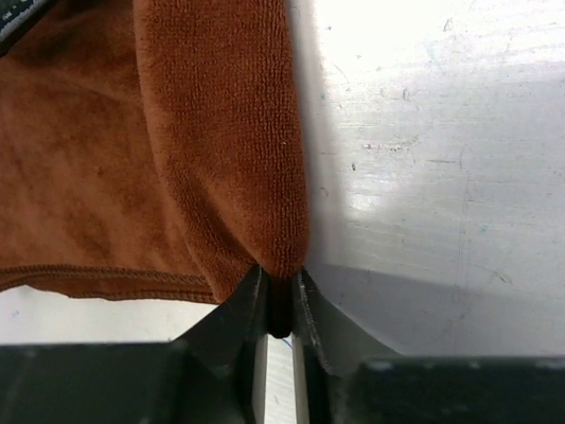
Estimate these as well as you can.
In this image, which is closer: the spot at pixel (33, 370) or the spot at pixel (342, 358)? the spot at pixel (33, 370)
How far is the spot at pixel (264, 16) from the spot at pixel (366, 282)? approximately 9.3 centimeters
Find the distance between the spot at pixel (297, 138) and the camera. approximately 13.9 centimeters
